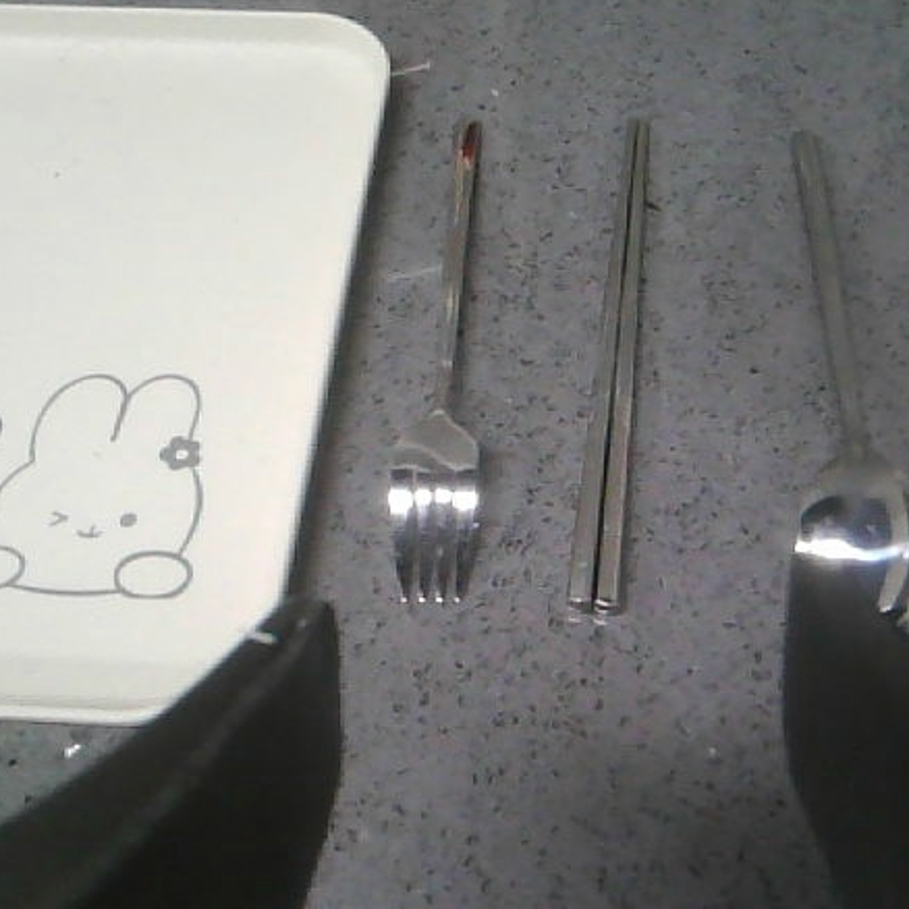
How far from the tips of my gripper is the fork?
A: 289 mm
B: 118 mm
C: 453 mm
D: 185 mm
D
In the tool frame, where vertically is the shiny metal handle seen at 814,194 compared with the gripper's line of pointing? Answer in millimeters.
10 mm up
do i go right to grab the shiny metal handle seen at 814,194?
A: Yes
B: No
A
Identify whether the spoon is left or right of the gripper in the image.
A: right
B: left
A
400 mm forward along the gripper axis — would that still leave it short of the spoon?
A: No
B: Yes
A
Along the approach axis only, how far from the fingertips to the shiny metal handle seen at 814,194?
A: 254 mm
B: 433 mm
A
